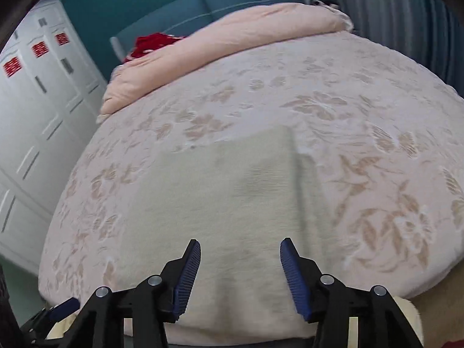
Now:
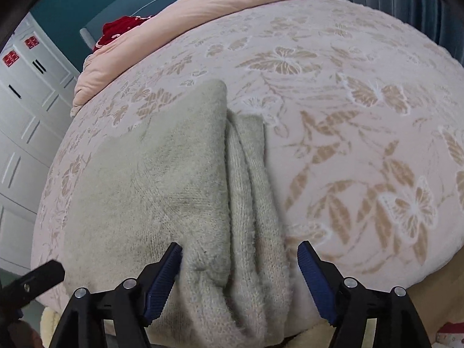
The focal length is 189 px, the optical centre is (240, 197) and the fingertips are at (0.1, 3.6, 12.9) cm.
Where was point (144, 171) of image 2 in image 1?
[231, 195]
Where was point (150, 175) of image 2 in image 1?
[238, 199]
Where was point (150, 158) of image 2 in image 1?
[237, 186]
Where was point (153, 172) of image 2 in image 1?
[241, 198]
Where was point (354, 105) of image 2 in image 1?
[377, 151]
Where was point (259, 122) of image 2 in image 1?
[310, 161]
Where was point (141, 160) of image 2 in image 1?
[225, 185]
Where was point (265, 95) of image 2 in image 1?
[311, 138]
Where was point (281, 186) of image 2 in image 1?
[329, 210]
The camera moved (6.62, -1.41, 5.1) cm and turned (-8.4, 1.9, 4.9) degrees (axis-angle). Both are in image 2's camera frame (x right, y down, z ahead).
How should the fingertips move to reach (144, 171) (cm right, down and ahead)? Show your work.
Same point in image 1: (231, 195)
Lens distortion: too large to triangulate
Depth: about 14.1 cm
Right of the camera: about -7.9 cm
Down from the camera: about -2.2 cm
From the fingertips = (right, down, depth) - fingertips = (-7.9, -2.2, 14.1) - (0.1, 3.6, 12.9) = (-8.0, -5.8, 1.2) cm
Would the fingertips close on that exact spot? no
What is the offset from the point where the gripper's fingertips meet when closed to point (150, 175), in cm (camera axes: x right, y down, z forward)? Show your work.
Same point in image 1: (238, 199)
Lens distortion: too large to triangulate
Depth: about 13.6 cm
Right of the camera: about -7.1 cm
Down from the camera: about -1.8 cm
From the fingertips = (right, down, depth) - fingertips = (-7.1, -1.8, 13.6) - (0.1, 3.6, 12.9) = (-7.2, -5.4, 0.7) cm
Would the fingertips close on that exact spot? no
